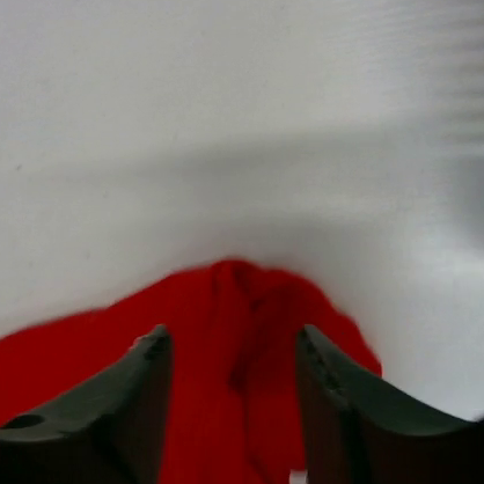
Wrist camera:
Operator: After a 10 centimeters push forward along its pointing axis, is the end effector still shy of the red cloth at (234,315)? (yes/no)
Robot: No
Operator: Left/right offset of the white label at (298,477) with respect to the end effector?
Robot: Right by 3.6 centimeters
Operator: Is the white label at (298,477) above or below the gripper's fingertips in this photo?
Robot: Below
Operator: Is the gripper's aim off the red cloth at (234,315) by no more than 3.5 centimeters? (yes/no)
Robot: No
